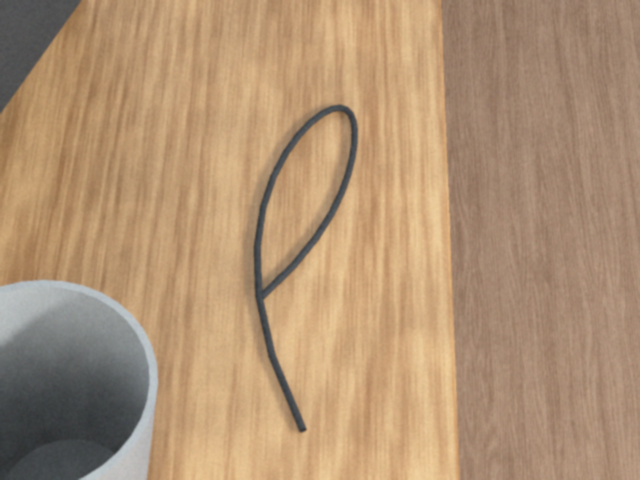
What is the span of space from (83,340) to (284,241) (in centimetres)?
14.8

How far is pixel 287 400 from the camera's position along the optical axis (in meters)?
0.61

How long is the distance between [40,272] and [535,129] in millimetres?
1107

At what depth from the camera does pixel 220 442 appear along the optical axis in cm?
59.7

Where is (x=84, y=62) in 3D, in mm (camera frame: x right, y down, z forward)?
(-125, -94, 724)

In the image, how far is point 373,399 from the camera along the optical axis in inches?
24.07

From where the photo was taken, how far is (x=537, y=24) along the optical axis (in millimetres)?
1773

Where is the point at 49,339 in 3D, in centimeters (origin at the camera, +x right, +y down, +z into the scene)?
(-10.7, 3.9, 54.2)

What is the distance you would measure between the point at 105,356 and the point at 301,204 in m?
0.17

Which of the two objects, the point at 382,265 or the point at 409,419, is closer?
the point at 409,419

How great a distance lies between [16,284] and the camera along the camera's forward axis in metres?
0.52

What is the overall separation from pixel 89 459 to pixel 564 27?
1308 millimetres

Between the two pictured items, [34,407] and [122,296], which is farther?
[122,296]

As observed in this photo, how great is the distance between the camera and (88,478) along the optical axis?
1.554 feet

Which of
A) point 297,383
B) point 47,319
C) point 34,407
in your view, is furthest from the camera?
point 297,383

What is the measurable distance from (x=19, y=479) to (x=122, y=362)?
0.287ft

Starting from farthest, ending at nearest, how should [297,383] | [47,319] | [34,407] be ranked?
[297,383] > [34,407] > [47,319]

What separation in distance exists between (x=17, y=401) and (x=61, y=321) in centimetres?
5.1

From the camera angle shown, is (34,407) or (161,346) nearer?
(34,407)

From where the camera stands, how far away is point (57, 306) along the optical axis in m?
0.53

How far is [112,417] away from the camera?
1.869 feet

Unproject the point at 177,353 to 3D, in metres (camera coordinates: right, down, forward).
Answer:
(-0.065, 0.052, 0.623)

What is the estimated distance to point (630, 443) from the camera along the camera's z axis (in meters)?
1.43
